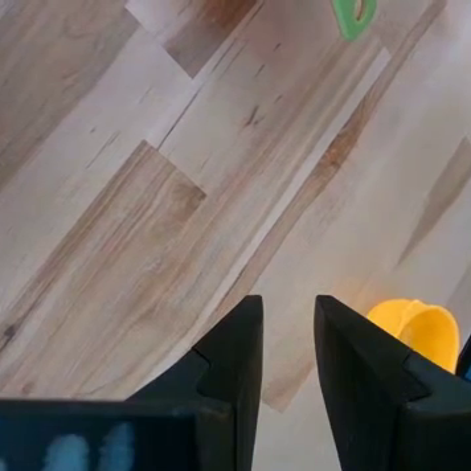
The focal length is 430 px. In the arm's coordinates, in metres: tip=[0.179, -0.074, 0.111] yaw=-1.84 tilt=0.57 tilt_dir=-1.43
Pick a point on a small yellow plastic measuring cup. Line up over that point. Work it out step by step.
Small yellow plastic measuring cup: pixel (420, 323)
Spot straight below the gripper: (148, 252)
Error right in the picture ≈ 0.176 m
Error up in the picture ≈ -0.060 m
Picture right, in the arm's axes = (cos(yaw), sin(yaw)) = (cos(-1.84), sin(-1.84)) = (-0.266, -0.964)
Picture up, in the arm's axes = (-sin(yaw), cos(yaw)) = (0.964, -0.266)
Move = error right × picture right + error up × picture up = 0.176 × (-0.266, -0.964) + (-0.060) × (0.964, -0.266) = (-0.105, -0.154) m
New position = tip + move = (0.179, -0.074) + (-0.105, -0.154) = (0.074, -0.228) m
Distance to move = √((-0.105)² + (-0.154)²) = 0.186 m
Lined up before moving (within 0.02 m)? 0.186 ≥ 0.02, so no
